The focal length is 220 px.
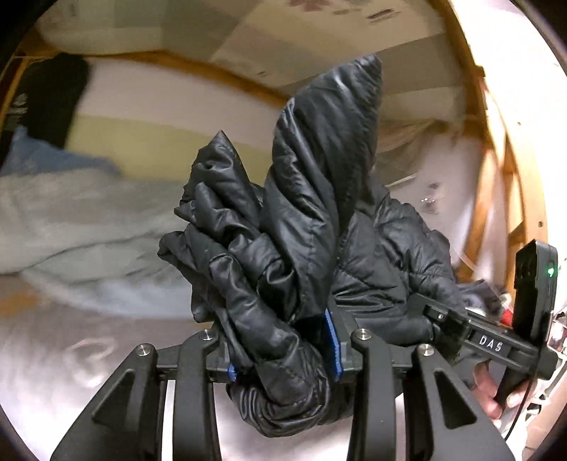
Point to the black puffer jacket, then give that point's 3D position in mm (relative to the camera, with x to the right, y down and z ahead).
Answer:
(312, 220), at (14, -8, 104)

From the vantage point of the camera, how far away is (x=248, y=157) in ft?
3.633

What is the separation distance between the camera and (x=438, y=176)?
84.2cm

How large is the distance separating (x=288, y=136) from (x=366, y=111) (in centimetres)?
4.5

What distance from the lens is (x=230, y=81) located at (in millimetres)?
866

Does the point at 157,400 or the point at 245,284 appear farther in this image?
the point at 245,284

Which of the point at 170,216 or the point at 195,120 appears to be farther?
the point at 195,120

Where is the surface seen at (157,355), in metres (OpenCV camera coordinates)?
(-0.051, 0.049, 0.069)

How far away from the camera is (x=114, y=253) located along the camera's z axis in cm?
47.2

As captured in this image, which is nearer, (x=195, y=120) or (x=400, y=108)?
(x=400, y=108)

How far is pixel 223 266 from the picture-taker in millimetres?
101

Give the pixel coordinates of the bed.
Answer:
(71,355)

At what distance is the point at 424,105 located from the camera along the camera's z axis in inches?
25.31

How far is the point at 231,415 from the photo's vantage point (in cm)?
25.9

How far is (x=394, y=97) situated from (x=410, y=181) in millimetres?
457

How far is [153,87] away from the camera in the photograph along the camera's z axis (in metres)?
0.697

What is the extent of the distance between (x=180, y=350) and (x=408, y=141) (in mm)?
1202

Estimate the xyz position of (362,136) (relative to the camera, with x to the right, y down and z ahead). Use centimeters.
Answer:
(4.2, -5.3, 10.1)

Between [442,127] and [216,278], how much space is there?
4.037ft
